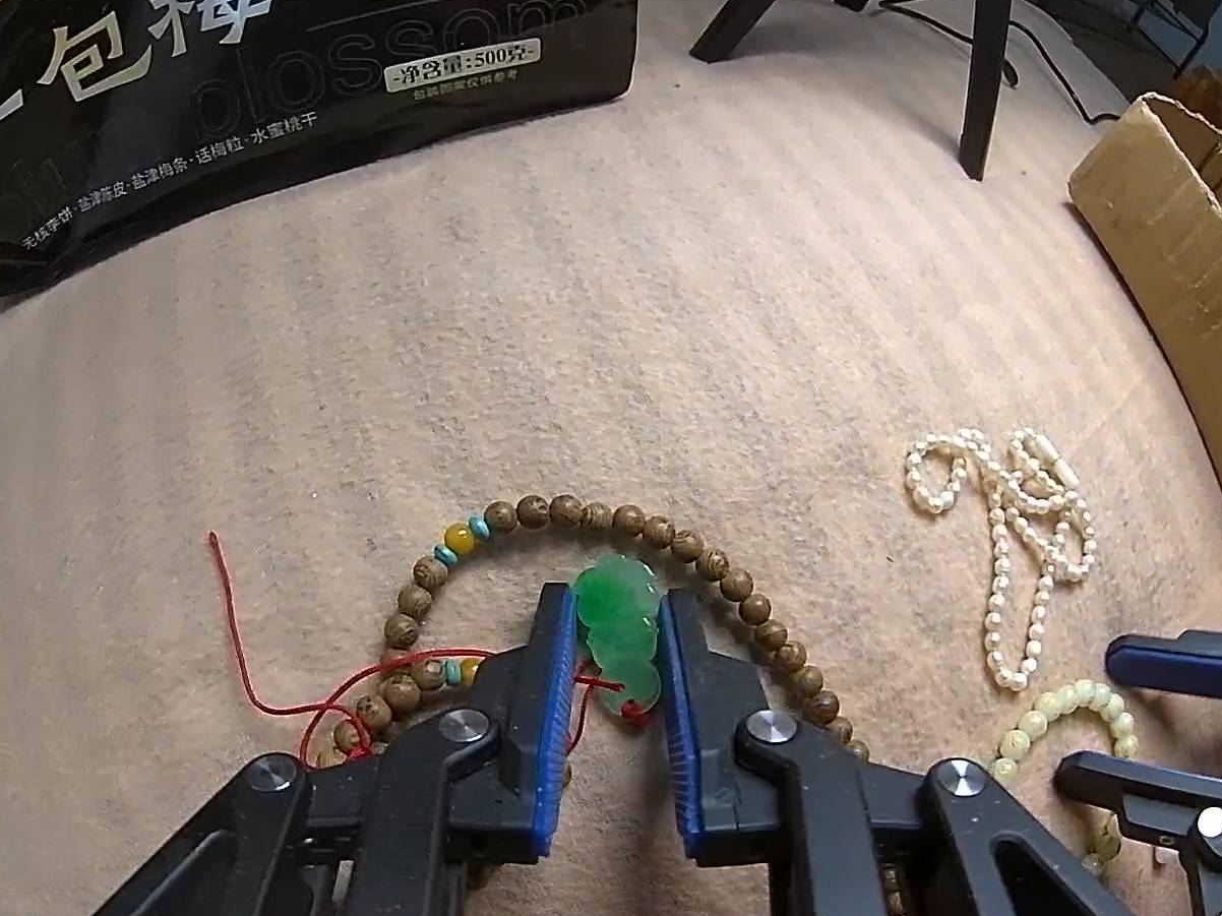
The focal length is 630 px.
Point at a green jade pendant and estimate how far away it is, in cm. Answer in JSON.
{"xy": [618, 597], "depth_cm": 12.0}
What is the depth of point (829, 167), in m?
0.187
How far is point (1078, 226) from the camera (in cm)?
20.5
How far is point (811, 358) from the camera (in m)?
0.152
